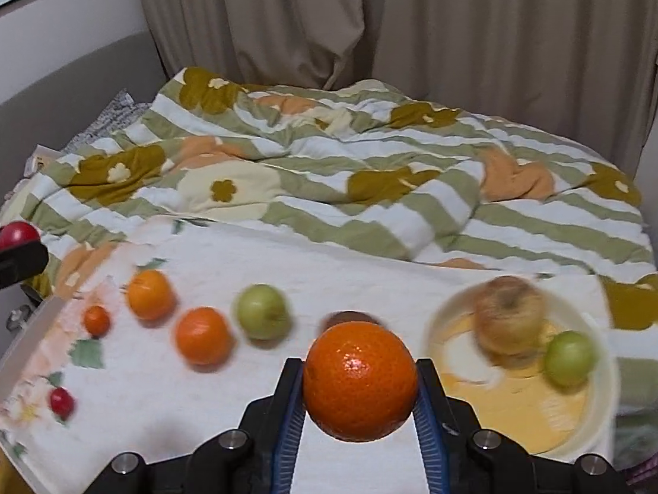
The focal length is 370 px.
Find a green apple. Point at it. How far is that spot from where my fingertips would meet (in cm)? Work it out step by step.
Where the fingertips would meet: pixel (359, 380), depth ≈ 12.9 cm
Green apple: pixel (261, 309), depth ≈ 32.9 cm
Ahead = object depth − fingertip depth = 32.9 − 12.9 = 20.0 cm
Right of the fingertips ≈ -8.9 cm
Down from the fingertips ≈ -0.9 cm
Total distance = √(ahead² + right² + down²) = √(20.0² + (-8.9)² + (-0.9)²) = 21.9 cm
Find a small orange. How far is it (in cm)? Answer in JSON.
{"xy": [202, 333], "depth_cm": 31.5}
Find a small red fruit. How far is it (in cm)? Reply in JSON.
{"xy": [60, 399], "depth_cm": 27.5}
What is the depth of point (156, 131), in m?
1.02
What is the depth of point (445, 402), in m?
0.09
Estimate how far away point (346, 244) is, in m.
0.63
